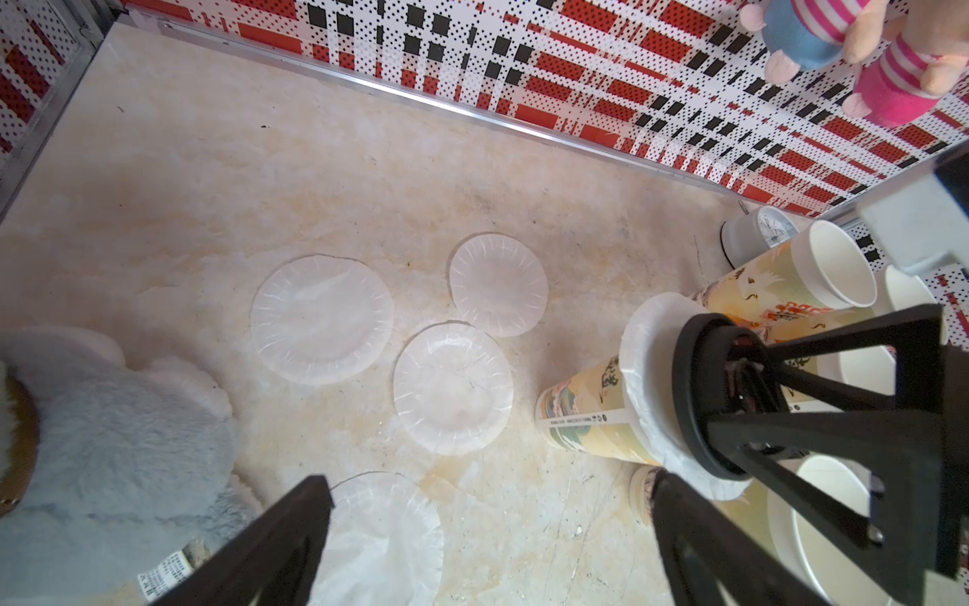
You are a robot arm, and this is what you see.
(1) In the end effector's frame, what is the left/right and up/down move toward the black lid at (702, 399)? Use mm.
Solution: To center the black lid at (702, 399) on the tool axis, the gripper moves 116 mm right and 41 mm down.
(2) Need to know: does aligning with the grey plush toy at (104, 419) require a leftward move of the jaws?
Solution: Yes
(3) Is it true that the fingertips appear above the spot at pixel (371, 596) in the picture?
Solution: Yes.
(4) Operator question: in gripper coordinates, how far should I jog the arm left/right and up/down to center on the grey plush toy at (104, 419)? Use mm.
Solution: To line the gripper up with the grey plush toy at (104, 419) in its own frame, it should move 193 mm left and 39 mm down.
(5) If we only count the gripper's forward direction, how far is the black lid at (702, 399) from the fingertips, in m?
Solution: The fingertips would draw level with the black lid at (702, 399) after a forward move of 0.080 m.
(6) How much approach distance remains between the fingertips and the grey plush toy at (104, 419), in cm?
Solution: For the fingertips to be even with the grey plush toy at (104, 419), the arm must advance 6.5 cm.
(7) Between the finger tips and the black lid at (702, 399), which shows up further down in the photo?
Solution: The finger tips are further down in the photo.
